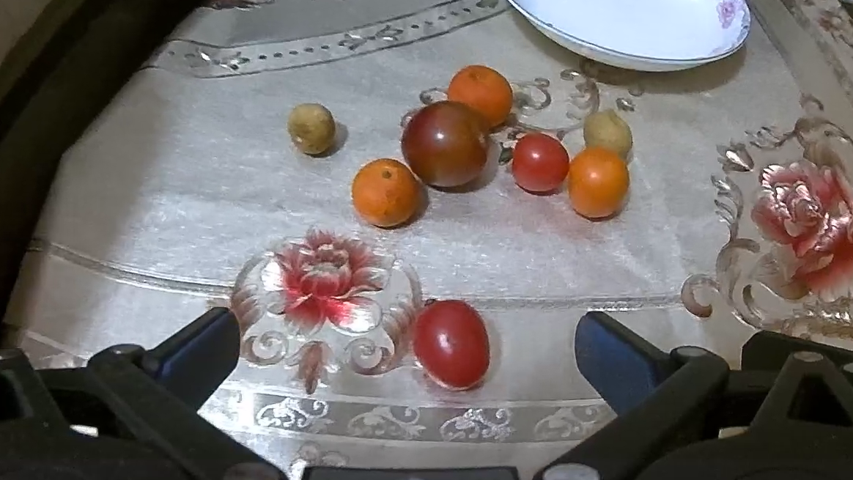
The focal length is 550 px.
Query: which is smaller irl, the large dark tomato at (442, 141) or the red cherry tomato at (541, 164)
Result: the red cherry tomato
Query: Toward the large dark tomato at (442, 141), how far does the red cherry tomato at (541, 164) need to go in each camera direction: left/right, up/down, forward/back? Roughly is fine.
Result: left: 5 cm, up: 1 cm and back: 0 cm
